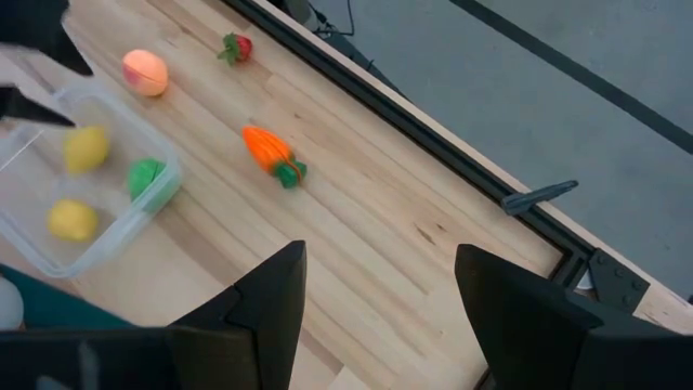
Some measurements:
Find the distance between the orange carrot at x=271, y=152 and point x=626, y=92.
around 154.7 centimetres
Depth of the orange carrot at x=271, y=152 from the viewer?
around 39.8 centimetres
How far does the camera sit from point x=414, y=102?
around 135.5 centimetres
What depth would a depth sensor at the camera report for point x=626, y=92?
around 134.6 centimetres
